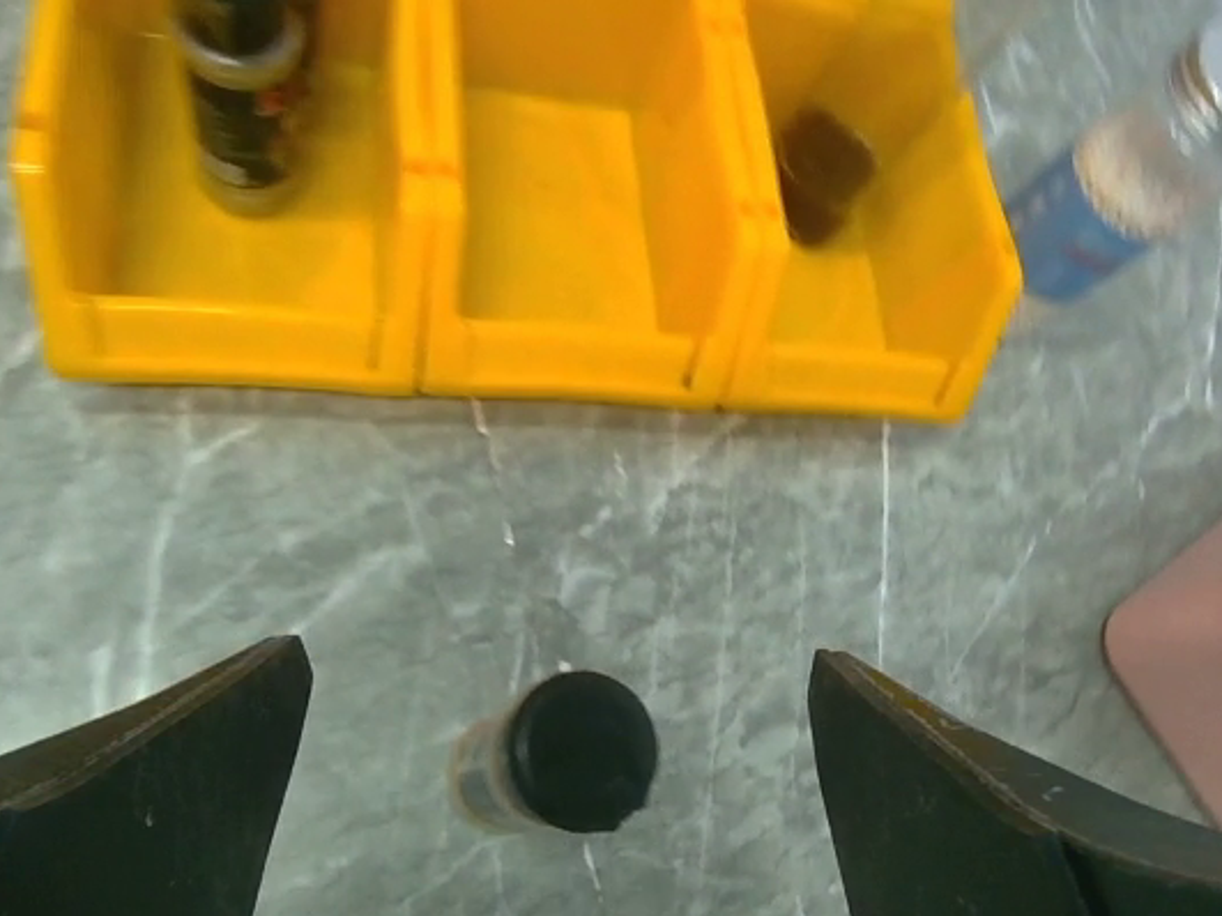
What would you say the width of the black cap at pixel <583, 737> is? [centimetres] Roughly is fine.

4 centimetres

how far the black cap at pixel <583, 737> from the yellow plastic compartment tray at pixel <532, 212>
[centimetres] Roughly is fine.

26 centimetres

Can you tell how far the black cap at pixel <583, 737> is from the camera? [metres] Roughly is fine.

0.23 metres

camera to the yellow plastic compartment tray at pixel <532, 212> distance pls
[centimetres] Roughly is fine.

40 centimetres

